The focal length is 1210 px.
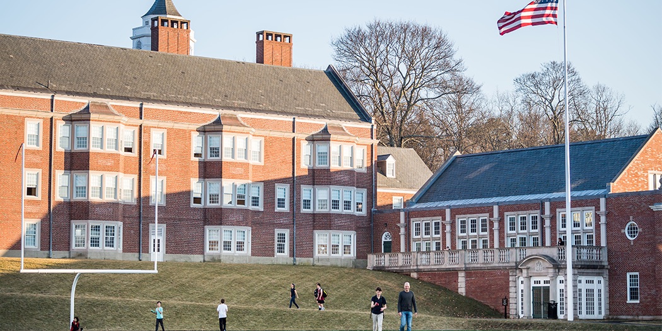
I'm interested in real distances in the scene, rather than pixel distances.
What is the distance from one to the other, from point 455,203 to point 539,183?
5919 millimetres

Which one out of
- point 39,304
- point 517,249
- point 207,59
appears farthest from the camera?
point 207,59

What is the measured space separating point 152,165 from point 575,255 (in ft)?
82.5

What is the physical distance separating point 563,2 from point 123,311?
77.9ft

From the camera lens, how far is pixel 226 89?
75.9 metres

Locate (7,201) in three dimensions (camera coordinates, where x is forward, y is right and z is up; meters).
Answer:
(66.94, -17.88, -1.98)

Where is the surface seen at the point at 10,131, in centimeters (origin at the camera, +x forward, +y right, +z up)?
(6712, -1775, 189)

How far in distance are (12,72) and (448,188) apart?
26973 millimetres

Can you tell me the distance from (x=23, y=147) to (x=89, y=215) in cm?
966

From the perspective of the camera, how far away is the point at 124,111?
230 feet

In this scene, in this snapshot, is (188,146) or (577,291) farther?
(188,146)

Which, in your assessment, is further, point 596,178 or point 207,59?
point 207,59

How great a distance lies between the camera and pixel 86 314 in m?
51.7

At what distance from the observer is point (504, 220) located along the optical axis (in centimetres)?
6869

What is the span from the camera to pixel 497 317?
6362cm

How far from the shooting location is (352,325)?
52.5 m

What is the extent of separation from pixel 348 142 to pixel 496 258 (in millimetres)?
15391

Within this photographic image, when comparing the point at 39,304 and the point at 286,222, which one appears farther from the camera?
the point at 286,222

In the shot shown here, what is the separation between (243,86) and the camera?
77125mm

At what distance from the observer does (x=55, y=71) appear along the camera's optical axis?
7056cm

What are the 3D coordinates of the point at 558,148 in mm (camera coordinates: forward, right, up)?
(70812, 13314, 994)

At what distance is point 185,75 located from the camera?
75.6 meters

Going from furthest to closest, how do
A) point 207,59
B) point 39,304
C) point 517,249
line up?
point 207,59 > point 517,249 > point 39,304
